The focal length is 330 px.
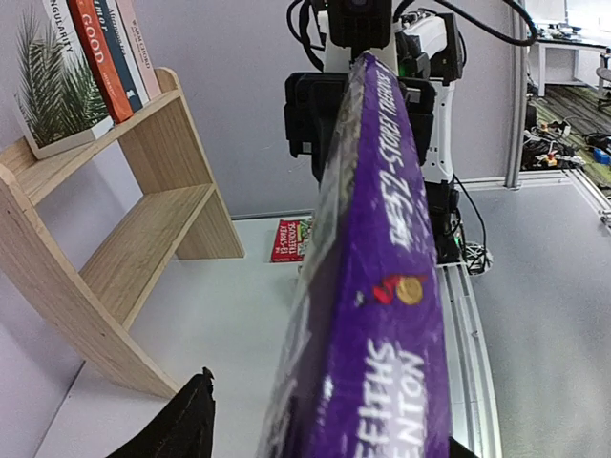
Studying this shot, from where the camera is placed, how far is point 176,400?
0.07 metres

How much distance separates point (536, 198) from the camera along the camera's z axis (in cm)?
69.9

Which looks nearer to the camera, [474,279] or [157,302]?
[474,279]

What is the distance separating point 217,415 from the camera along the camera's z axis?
469mm

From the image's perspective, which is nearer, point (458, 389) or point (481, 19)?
point (458, 389)

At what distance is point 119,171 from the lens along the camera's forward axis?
82.1 centimetres

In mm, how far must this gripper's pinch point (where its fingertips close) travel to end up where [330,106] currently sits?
163

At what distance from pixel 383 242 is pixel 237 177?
0.87m

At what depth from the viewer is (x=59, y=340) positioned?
0.57 metres

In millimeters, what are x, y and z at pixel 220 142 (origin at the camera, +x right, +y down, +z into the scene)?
(-206, -218, 841)

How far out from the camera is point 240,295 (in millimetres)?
693

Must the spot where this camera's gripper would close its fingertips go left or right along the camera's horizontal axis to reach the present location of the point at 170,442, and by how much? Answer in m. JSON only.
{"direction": "left", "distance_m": 0.028}

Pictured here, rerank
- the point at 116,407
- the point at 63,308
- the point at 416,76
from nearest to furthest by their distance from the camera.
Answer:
the point at 416,76 → the point at 63,308 → the point at 116,407

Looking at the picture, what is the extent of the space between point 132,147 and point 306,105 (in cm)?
58.2

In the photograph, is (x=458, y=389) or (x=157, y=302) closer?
(x=458, y=389)

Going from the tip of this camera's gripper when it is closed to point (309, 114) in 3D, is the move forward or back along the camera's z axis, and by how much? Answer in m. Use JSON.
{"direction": "forward", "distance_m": 0.129}

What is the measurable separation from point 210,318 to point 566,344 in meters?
0.69

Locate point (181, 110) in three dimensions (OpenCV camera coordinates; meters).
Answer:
(-0.222, -0.219, 0.576)

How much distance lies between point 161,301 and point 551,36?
423.7 centimetres

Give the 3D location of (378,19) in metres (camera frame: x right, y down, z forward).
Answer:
(0.047, -0.117, 0.157)

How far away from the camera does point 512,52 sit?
0.57 metres

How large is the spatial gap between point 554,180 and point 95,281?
1144 millimetres

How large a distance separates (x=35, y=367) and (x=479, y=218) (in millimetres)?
1062

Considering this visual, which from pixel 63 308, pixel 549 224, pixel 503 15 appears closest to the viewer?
pixel 63 308

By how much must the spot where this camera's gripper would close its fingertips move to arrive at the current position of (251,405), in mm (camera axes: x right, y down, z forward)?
(-74, 245, 383)

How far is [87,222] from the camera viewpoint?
698mm

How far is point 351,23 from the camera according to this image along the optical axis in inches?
6.41
